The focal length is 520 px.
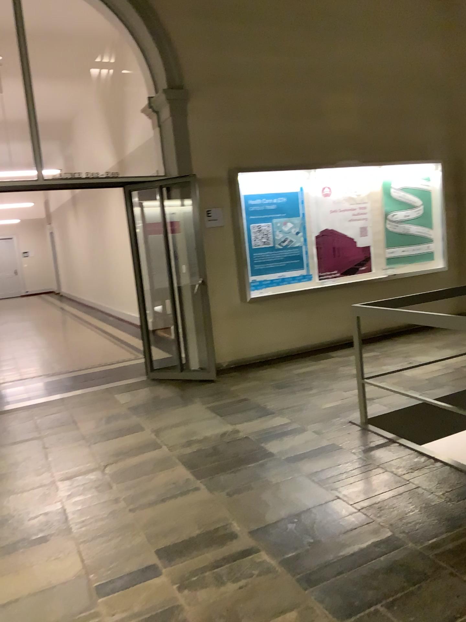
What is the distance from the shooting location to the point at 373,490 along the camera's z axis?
2854 millimetres

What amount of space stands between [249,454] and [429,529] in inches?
52.0

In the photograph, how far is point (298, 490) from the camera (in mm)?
2932

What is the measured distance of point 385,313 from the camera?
11.9 feet

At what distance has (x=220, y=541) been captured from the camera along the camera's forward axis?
2514mm

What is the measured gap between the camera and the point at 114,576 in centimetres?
233

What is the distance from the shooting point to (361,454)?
10.9 feet

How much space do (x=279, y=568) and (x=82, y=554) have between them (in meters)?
0.97

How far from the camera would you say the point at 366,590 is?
2.09m

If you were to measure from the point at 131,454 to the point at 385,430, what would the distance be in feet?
5.96

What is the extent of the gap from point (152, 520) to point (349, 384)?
261 cm

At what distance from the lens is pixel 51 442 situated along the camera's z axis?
400cm

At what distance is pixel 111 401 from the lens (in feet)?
16.0

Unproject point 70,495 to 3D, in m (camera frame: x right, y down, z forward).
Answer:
(-0.97, 1.15, 3.11)

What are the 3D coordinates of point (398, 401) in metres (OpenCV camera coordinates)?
(1.39, 0.81, 4.31)

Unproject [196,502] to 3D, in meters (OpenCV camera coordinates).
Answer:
(-0.20, 1.12, 2.91)

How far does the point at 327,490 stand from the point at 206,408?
1779 millimetres
